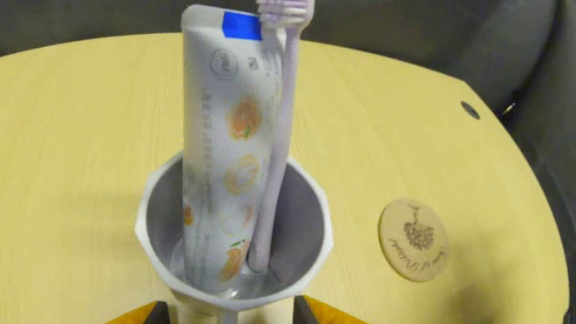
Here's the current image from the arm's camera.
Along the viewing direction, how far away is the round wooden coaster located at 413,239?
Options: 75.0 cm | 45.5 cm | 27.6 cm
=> 27.6 cm
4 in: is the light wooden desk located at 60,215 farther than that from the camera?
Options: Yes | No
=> Yes
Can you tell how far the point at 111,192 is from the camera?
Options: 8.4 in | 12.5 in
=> 8.4 in
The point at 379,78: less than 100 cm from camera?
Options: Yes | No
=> Yes
